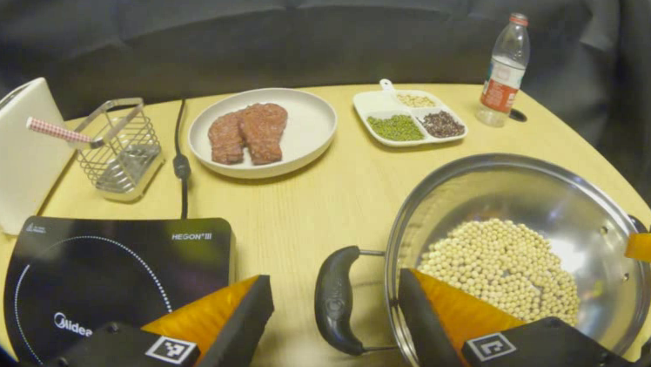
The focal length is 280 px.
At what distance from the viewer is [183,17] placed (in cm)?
37.6

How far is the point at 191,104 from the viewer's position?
0.498 meters

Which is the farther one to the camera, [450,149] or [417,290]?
[450,149]

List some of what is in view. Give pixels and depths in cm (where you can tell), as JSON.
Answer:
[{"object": "black cord", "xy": [178, 161]}, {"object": "black induction cooktop", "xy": [111, 275], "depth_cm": 17.4}, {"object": "shiny steel pot", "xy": [554, 197], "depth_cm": 22.4}, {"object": "water bottle", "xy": [504, 71]}, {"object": "white toaster", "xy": [4, 166]}, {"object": "wire basket", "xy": [124, 145]}]

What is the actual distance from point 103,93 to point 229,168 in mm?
463

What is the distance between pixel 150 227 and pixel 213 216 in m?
0.086

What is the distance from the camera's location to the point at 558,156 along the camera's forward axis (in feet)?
1.173

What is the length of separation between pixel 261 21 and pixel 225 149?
28.3cm

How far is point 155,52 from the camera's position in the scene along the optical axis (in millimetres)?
416

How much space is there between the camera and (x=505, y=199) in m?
0.250

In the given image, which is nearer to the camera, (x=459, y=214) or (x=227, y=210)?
(x=459, y=214)

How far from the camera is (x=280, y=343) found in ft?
0.639

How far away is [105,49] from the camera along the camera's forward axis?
371 millimetres

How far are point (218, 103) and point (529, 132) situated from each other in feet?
1.868

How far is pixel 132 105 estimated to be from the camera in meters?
0.489

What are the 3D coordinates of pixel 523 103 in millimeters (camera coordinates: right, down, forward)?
(459, -198, 498)

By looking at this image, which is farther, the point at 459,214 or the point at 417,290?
the point at 459,214

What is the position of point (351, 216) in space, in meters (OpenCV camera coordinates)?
(0.028, 0.041, 0.298)
